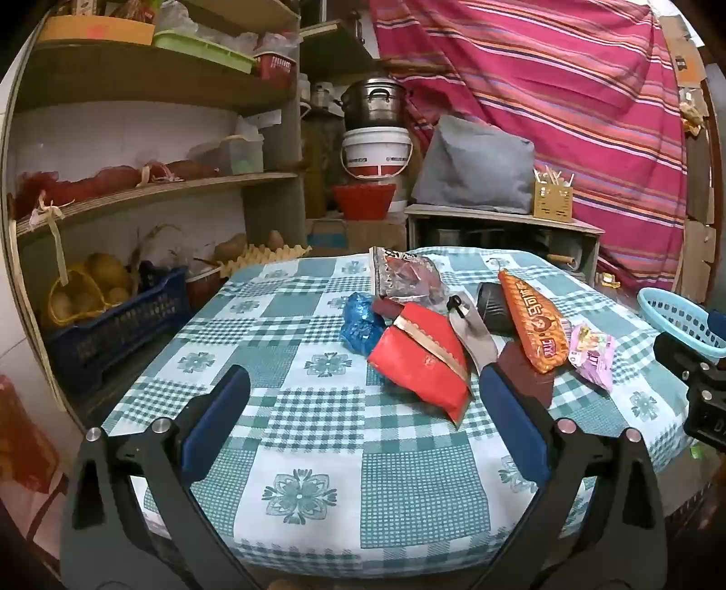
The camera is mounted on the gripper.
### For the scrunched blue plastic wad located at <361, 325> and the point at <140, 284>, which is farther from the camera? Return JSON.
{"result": "point at <140, 284>"}

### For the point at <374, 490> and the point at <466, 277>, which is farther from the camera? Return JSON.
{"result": "point at <466, 277>"}

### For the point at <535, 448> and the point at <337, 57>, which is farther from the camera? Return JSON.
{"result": "point at <337, 57>"}

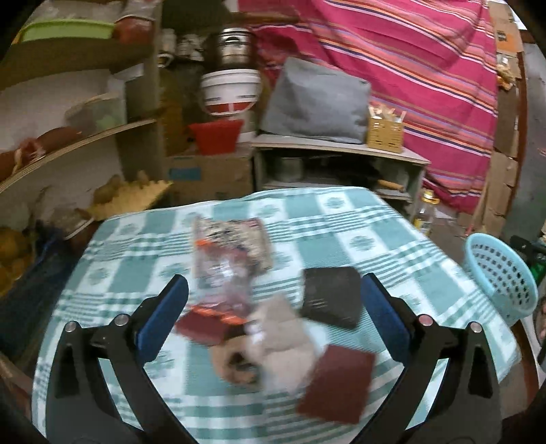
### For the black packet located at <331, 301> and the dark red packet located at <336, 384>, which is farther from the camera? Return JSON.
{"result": "black packet"}

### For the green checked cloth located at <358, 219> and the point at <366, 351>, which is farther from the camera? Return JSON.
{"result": "green checked cloth located at <358, 219>"}

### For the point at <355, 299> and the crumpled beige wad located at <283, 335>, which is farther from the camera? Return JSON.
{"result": "point at <355, 299>"}

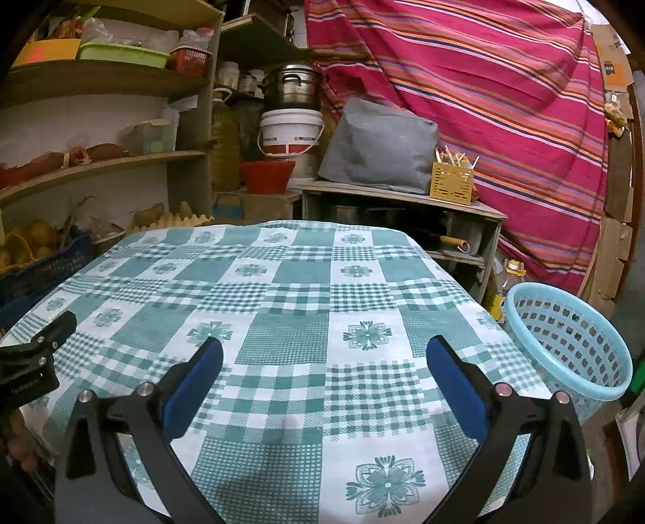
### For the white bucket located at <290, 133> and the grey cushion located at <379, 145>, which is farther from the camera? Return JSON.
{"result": "white bucket"}

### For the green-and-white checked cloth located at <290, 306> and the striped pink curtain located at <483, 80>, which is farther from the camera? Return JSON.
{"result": "striped pink curtain"}

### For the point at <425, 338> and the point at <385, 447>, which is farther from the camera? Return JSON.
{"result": "point at <425, 338>"}

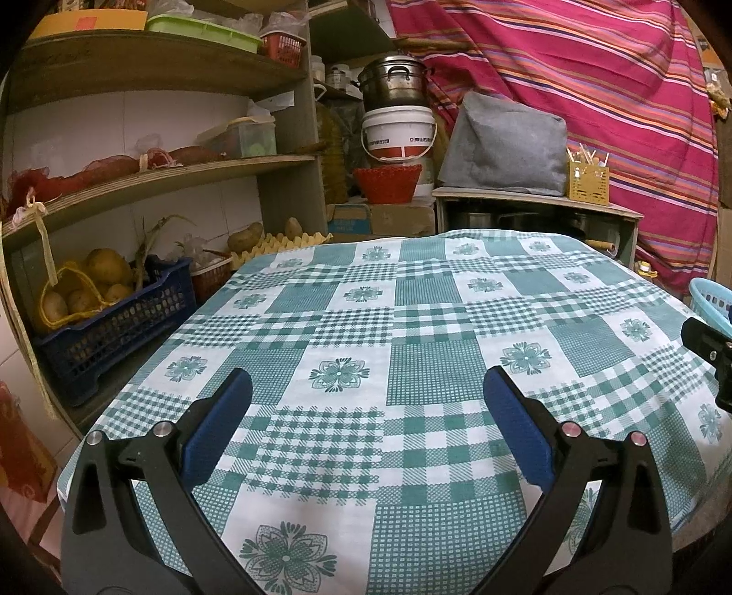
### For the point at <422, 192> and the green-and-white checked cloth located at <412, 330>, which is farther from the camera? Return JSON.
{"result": "point at <422, 192>"}

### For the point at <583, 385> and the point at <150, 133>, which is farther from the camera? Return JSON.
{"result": "point at <150, 133>"}

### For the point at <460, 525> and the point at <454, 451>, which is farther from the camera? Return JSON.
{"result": "point at <454, 451>"}

